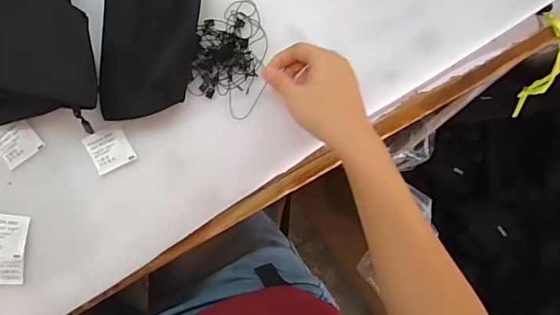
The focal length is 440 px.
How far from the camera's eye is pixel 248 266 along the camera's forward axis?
500 millimetres

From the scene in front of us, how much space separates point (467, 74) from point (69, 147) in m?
0.441

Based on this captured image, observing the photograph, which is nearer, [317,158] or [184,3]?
[184,3]

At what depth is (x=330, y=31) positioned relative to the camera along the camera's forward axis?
493 millimetres

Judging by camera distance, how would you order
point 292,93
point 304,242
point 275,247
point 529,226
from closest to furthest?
point 292,93, point 275,247, point 529,226, point 304,242

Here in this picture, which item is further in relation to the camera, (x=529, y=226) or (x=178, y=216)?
(x=529, y=226)

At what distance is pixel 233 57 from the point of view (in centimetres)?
45.6

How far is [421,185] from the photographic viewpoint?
0.951 meters

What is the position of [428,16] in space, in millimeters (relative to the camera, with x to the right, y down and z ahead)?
(164, -158, 519)

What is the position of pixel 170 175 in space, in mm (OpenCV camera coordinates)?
(-113, 19, 433)

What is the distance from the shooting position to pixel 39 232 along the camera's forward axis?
39.5cm

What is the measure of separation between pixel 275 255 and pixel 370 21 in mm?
292

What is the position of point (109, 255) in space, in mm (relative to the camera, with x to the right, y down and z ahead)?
(-168, 97, 409)

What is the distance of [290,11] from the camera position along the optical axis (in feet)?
1.578

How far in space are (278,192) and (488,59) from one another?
0.947 feet

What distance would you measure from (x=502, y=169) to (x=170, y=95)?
0.738m

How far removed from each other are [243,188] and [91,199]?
0.153 m

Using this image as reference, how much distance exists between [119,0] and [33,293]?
29.8 centimetres

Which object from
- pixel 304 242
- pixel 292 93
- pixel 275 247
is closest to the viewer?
pixel 292 93

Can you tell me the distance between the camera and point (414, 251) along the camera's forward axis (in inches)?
14.81

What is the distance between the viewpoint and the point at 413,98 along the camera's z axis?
509mm

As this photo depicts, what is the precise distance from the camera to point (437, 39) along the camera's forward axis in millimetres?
516

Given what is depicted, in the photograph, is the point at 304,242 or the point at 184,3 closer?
the point at 184,3
